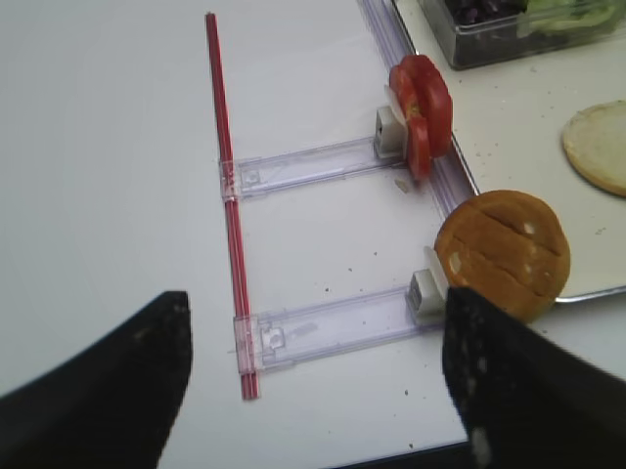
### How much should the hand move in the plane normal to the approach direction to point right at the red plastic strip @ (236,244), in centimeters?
5.9 centimeters to the left, 8.9 centimeters down

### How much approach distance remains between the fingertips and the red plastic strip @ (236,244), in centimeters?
23.4 centimeters

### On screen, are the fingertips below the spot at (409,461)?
no

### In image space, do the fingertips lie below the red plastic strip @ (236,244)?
yes

